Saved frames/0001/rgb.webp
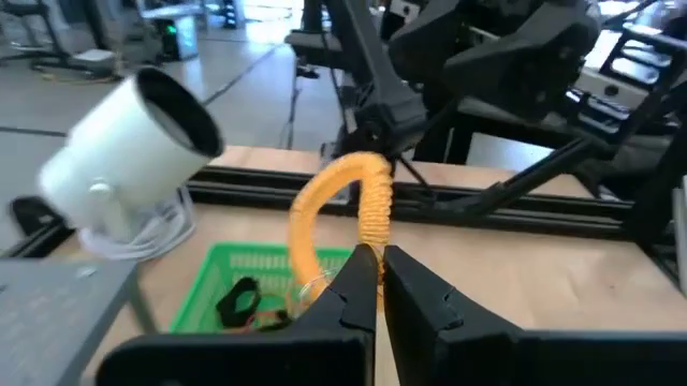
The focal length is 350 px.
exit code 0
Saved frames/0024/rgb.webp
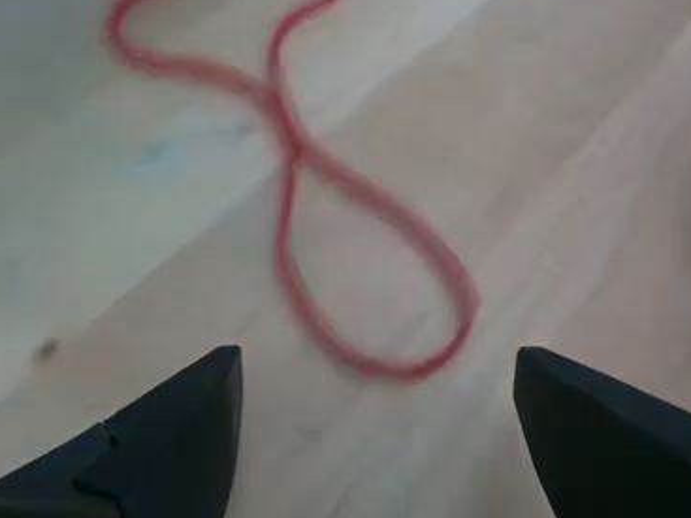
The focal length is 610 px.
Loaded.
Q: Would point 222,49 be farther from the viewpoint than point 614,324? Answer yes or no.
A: Yes.
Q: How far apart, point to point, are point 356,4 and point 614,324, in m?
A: ~0.11 m.
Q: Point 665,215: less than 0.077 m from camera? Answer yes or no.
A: No.
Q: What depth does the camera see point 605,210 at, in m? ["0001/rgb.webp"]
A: ~0.48 m.
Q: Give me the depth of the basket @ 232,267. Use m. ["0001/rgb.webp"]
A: ~0.34 m.
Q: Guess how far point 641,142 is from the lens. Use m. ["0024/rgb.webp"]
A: ~0.16 m.
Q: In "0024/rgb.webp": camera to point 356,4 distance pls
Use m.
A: ~0.17 m.
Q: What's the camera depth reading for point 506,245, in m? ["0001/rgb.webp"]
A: ~0.44 m.
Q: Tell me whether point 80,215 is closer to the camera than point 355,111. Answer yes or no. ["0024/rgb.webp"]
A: Yes.
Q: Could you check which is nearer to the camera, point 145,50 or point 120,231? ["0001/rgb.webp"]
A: Point 120,231.
